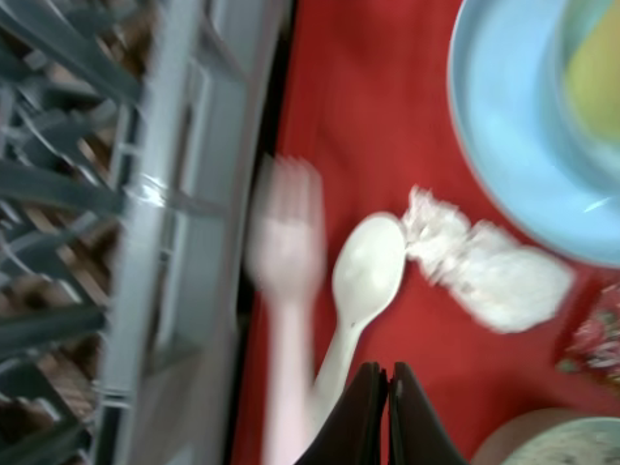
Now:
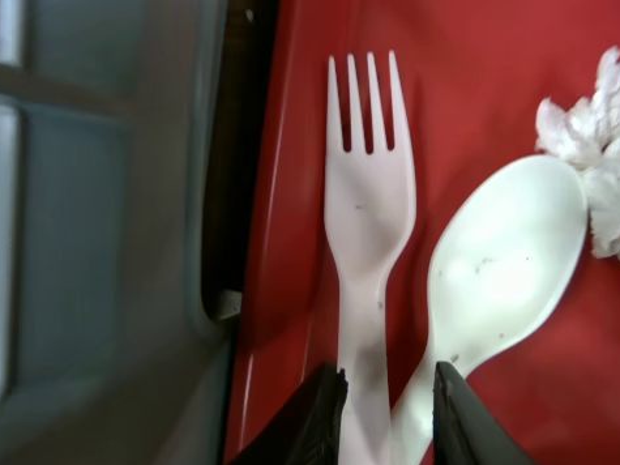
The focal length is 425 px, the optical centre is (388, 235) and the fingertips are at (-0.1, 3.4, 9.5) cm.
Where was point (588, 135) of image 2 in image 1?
[411, 227]
